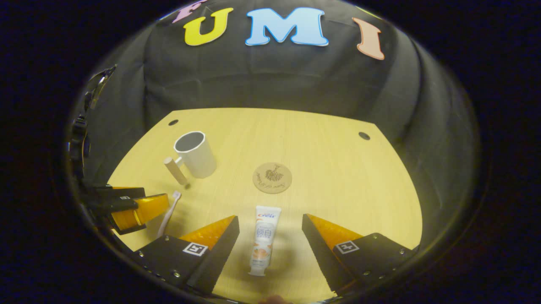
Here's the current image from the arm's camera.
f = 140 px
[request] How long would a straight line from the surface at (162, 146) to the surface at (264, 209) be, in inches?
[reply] 17.4
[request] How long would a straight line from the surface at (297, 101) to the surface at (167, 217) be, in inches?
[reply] 26.8
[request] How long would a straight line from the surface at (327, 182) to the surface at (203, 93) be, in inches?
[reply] 29.5
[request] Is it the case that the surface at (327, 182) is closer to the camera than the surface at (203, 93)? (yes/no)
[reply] yes
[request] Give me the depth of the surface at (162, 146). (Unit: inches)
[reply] 15.1
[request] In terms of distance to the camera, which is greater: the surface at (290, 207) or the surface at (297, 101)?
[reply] surface at (297, 101)
